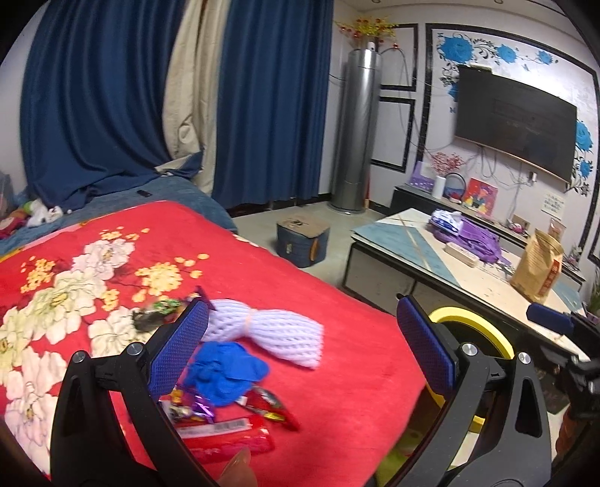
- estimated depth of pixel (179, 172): 1.31 m
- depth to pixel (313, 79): 1.79 m
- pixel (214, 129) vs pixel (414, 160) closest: Pixel (214, 129)
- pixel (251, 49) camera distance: 1.36 m
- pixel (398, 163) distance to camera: 2.20 m
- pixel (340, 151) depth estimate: 2.26 m
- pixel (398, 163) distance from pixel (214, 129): 1.82 m
